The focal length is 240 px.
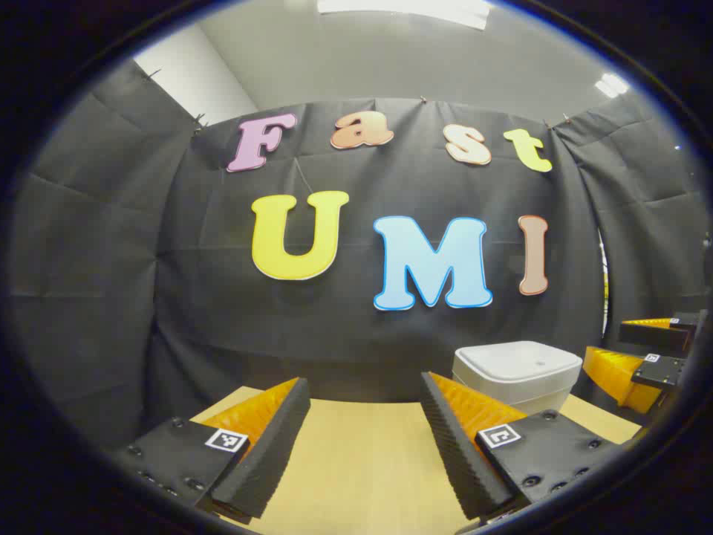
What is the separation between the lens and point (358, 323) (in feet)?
1.873

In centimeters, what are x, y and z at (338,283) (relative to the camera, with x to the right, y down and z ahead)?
(-4.5, 4.5, 58.4)

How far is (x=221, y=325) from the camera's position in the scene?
605 millimetres

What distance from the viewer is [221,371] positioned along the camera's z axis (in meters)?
0.595

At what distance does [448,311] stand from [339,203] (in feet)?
1.384

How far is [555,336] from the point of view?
0.503 meters

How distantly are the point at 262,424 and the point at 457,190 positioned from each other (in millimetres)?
691

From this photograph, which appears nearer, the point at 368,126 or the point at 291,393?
the point at 291,393

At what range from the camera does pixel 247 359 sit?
0.589m

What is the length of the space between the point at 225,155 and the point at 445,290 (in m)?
0.865

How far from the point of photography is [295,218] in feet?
2.018

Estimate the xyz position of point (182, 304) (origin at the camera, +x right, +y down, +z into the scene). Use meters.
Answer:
(-0.573, 0.132, 0.618)

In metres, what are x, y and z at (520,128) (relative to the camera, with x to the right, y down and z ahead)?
(0.603, -0.596, 0.572)

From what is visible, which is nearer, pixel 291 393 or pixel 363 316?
pixel 291 393

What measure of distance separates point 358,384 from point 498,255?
54.1cm

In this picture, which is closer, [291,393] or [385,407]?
[291,393]

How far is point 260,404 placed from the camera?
3.76 inches

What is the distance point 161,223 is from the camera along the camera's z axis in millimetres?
648

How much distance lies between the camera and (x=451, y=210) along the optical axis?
0.586 metres

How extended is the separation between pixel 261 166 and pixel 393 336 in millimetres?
689

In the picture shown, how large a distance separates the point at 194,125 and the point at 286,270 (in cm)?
90.8
